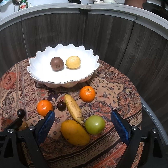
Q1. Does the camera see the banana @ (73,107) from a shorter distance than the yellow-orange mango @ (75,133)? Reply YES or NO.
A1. NO

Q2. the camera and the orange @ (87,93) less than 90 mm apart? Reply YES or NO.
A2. NO

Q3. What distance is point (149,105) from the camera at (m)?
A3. around 0.292 m

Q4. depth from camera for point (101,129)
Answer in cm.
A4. around 15.6 cm

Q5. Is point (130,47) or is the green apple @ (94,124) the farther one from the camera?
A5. point (130,47)

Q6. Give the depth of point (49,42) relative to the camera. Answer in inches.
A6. around 18.6 in

